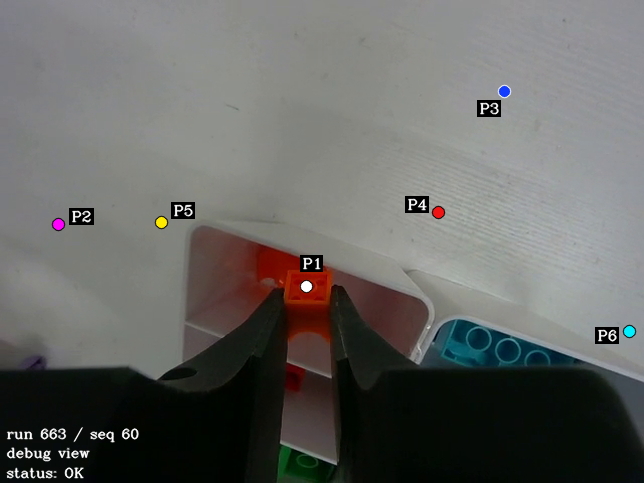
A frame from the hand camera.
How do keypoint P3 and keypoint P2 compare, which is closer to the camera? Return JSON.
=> {"result": "keypoint P3"}
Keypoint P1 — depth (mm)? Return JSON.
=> {"result_mm": 138}
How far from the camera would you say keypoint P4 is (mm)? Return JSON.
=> {"result_mm": 267}
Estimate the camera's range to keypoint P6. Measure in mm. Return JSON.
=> {"result_mm": 260}
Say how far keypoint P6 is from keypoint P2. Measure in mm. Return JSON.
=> {"result_mm": 410}
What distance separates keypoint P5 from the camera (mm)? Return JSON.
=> {"result_mm": 288}
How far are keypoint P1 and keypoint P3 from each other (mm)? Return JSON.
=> {"result_mm": 206}
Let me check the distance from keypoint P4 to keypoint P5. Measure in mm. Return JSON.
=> {"result_mm": 196}
